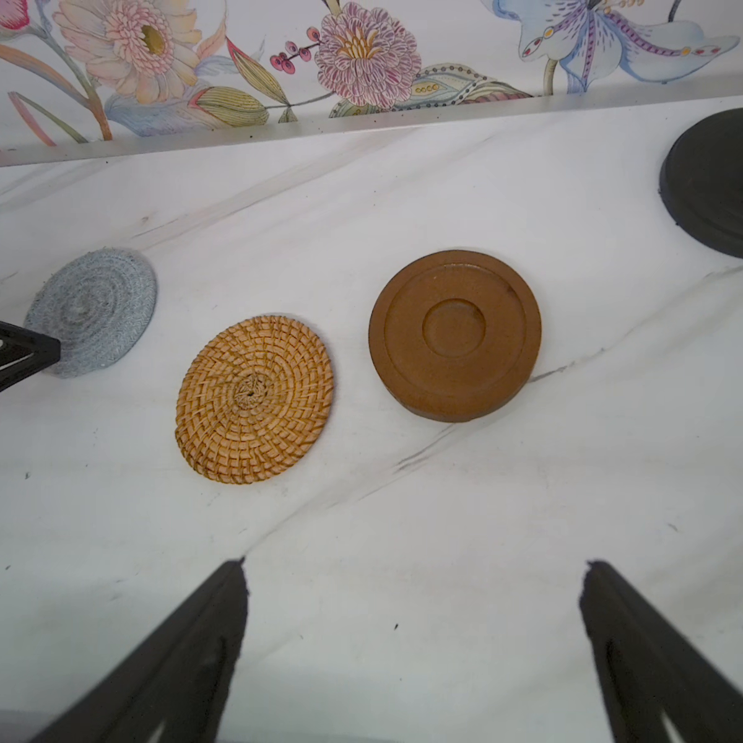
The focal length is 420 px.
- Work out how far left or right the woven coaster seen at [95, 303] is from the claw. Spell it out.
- Left by twenty-five centimetres
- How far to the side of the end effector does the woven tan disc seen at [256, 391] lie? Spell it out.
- Left by ten centimetres
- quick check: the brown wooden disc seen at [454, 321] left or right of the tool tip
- Right
